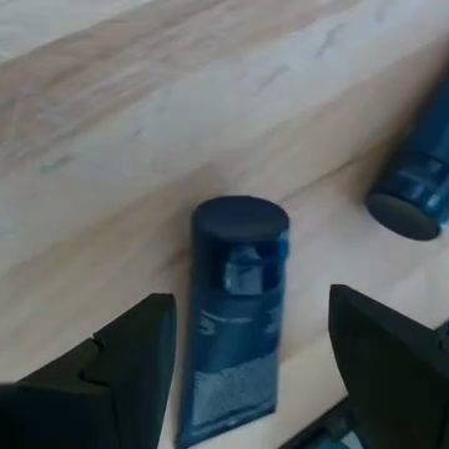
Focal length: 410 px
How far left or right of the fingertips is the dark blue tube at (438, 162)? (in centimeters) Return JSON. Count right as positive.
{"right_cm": 6.5}
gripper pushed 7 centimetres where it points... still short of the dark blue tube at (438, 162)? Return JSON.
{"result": false}
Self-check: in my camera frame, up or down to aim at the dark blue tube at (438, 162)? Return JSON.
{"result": "up"}
